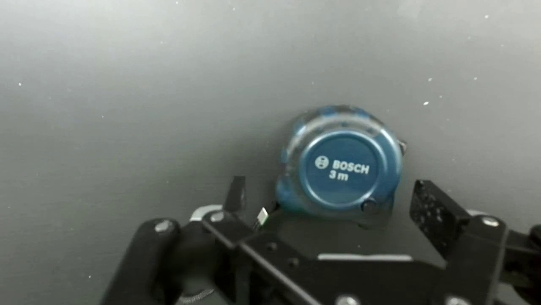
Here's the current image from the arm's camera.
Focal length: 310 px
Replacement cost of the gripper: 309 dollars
Query: How far is the spot at pixel (372, 20) from the measuring tape at (340, 170)? Roughly is fine. Say it as you would aloud.
Result: eight centimetres
Query: The measuring tape at (340, 170) is less than 9 centimetres from camera, true? Return a boolean.
Result: false
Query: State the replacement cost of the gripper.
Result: The gripper costs 309 dollars to replace.
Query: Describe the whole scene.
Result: A blue and black Bosch tape measure lies on a plain grey surface dotted with a few light specks. Black gripper parts with metal screws reach in from the bottom of the view, on either side of the tape measure.
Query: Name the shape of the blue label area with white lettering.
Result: Round, like a circle
Query: Give me the depth of the spot at pixel (126, 283). Roughly is fine. Say it as you would aloud.
Result: eight centimetres
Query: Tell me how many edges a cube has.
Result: 12 edges
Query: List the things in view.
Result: Tape measure, black gripper, grey surface
